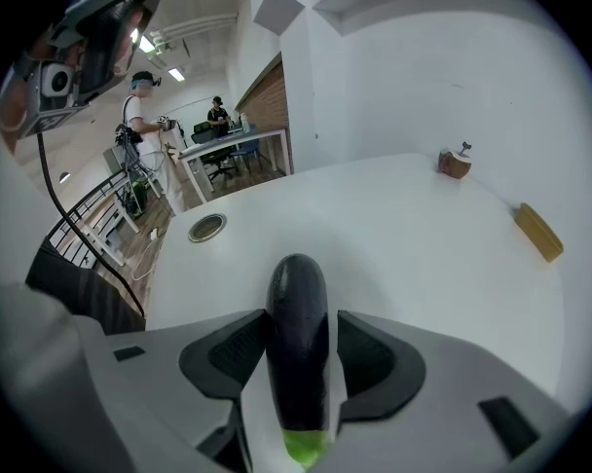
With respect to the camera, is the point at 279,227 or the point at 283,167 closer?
the point at 279,227

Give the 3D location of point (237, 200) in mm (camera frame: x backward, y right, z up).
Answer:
(-265, -112, 69)

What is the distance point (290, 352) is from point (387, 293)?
101 millimetres

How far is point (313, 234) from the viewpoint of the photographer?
0.607ft

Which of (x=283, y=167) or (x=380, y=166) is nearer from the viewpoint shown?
(x=380, y=166)

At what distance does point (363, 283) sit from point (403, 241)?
86 millimetres

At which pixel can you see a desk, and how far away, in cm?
(228, 137), 143.4 cm

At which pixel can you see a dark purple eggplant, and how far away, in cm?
(297, 341), 8.8 cm

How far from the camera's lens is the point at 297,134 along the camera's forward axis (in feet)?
3.113

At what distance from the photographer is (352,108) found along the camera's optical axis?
625mm

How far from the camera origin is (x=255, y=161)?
311.8cm

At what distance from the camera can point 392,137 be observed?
517 mm

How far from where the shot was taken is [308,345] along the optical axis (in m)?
0.087

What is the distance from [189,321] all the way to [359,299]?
0.555 feet

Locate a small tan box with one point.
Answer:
[537, 233]

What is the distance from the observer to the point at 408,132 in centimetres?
43.9

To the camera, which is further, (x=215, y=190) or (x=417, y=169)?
(x=215, y=190)

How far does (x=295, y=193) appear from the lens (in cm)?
25.9

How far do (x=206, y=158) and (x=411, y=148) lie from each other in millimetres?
3003

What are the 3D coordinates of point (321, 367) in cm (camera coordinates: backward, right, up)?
(-8.5, 1.9, -9.6)
